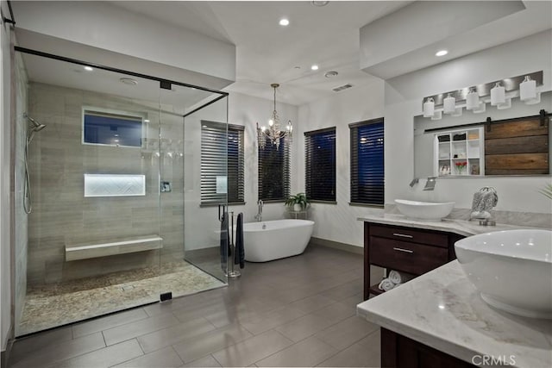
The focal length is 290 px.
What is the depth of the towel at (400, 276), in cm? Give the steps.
Opposite edges: (387, 273), (413, 278)
Physical span ≈ 28.8 cm
Apparent span = √((413 - 387)² + (278 - 273)²) = 26 px
Distance from the camera = focal length · physical span / apparent span = 290 · 28.8 / 26 = 321.2 cm
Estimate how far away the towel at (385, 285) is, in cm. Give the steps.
Opposite edges: (390, 279), (380, 290)
Physical span ≈ 15.9 cm
Apparent span = √((390 - 380)² + (290 - 279)²) = 15 px
Distance from the camera = focal length · physical span / apparent span = 290 · 15.9 / 15 = 307.4 cm
